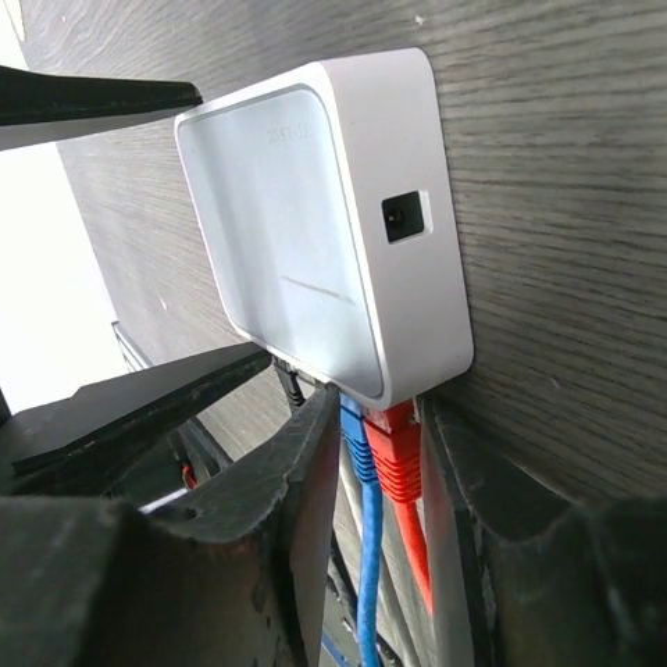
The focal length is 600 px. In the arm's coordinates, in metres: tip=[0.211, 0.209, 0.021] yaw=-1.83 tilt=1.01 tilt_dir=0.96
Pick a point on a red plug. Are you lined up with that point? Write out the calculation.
Red plug: pixel (398, 459)
Spot straight below the gripper: (380, 403)
Error right in the picture ≈ 0.010 m
Error up in the picture ≈ -0.010 m
Picture right, in the arm's axes = (cos(yaw), sin(yaw)) = (cos(-1.83), sin(-1.83)) = (-0.256, -0.967)
Picture up, in the arm's axes = (-sin(yaw), cos(yaw)) = (0.967, -0.256)
Move = error right × picture right + error up × picture up = 0.010 × (-0.256, -0.967) + (-0.010) × (0.967, -0.256) = (-0.012, -0.007) m
Goal = tip + move = (0.211, 0.209) + (-0.012, -0.007) = (0.199, 0.202) m
Distance to move = √((-0.012)² + (-0.007)²) = 0.014 m
Lined up (within 0.02 m)? 0.014 < 0.02, so yes
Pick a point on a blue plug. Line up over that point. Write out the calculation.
Blue plug: pixel (356, 431)
Spot straight below the gripper: (380, 403)
Error right in the picture ≈ -0.005 m
Error up in the picture ≈ -0.012 m
Picture right, in the arm's axes = (cos(yaw), sin(yaw)) = (cos(-1.83), sin(-1.83)) = (-0.256, -0.967)
Picture up, in the arm's axes = (-sin(yaw), cos(yaw)) = (0.967, -0.256)
Move = error right × picture right + error up × picture up = -0.005 × (-0.256, -0.967) + (-0.012) × (0.967, -0.256) = (-0.010, 0.008) m
Goal = tip + move = (0.211, 0.209) + (-0.010, 0.008) = (0.201, 0.217) m
Distance to move = √((-0.010)² + 0.008²) = 0.013 m
Lined up before moving (within 0.02 m)? 0.013 < 0.02, so yes
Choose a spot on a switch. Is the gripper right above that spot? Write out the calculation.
Switch: pixel (314, 236)
Spot straight below the gripper: (380, 403)
Error right in the picture ≈ -0.006 m
Error up in the picture ≈ 0.045 m
Picture right, in the arm's axes = (cos(yaw), sin(yaw)) = (cos(-1.83), sin(-1.83)) = (-0.256, -0.967)
Picture up, in the arm's axes = (-sin(yaw), cos(yaw)) = (0.967, -0.256)
Move = error right × picture right + error up × picture up = -0.006 × (-0.256, -0.967) + 0.045 × (0.967, -0.256) = (0.045, -0.006) m
Goal = tip + move = (0.211, 0.209) + (0.045, -0.006) = (0.256, 0.203) m
Distance to move = √(0.045² + (-0.006)²) = 0.045 m
Lined up (within 0.02 m)? 0.045 ≥ 0.02, so no
